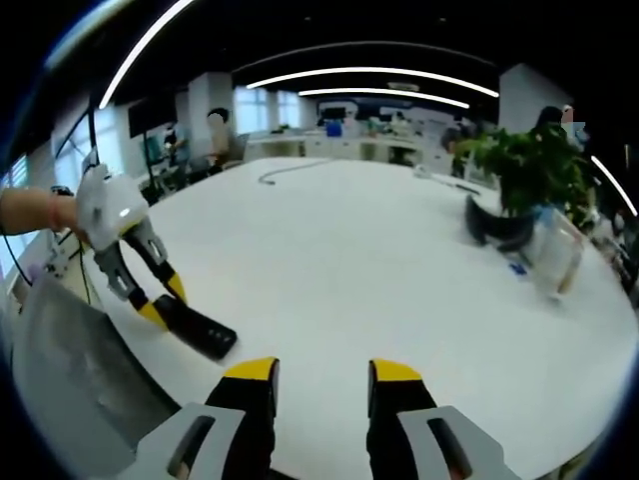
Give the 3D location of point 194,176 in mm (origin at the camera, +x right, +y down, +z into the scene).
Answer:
(-1464, -924, 2026)

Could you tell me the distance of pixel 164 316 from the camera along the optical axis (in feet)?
0.676

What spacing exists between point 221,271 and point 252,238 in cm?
10.1

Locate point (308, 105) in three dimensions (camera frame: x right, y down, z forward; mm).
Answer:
(-298, -3726, 4285)

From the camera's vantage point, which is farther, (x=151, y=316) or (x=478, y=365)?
(x=151, y=316)

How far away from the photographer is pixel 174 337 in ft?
0.669

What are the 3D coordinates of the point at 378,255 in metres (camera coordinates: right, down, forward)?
(0.096, -0.001, 0.335)

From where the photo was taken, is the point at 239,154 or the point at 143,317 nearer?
the point at 143,317

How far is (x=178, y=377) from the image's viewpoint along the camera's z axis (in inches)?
6.39

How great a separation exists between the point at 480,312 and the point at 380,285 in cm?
15.3

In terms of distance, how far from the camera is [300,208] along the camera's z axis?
498mm

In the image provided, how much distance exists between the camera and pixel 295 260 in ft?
1.081

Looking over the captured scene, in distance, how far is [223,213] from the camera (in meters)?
0.502

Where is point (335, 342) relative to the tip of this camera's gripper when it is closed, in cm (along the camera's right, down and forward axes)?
(0.6, 3.6, 8.3)

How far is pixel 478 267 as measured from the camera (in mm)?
298

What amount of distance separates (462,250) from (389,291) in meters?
0.205

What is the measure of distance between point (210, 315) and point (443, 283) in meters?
0.327

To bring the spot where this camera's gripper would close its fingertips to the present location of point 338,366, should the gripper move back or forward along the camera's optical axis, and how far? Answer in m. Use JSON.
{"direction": "forward", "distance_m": 0.060}

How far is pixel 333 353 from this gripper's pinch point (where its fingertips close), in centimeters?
8.4

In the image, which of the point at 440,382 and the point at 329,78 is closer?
the point at 440,382

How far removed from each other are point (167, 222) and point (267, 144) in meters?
2.896

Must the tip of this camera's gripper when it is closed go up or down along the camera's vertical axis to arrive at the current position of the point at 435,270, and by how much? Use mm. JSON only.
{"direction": "up", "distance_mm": 32}

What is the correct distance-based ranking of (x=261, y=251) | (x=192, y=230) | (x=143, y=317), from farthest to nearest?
(x=192, y=230) → (x=261, y=251) → (x=143, y=317)

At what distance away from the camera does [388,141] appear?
91.47 inches

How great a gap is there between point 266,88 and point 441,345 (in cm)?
560.4

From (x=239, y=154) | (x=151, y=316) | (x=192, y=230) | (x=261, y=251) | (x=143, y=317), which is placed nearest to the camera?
(x=151, y=316)

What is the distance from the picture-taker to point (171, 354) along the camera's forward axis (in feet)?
0.603
